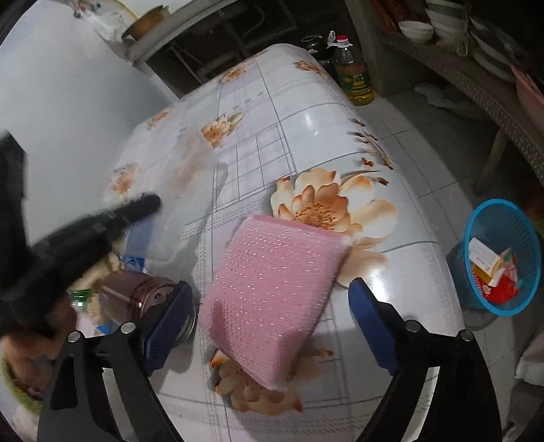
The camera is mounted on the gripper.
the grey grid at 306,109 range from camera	23.9 cm
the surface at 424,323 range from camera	10.0 cm
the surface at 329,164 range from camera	18.5 cm
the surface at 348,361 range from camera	10.9 cm
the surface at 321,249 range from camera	12.8 cm
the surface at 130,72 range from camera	65.6 cm
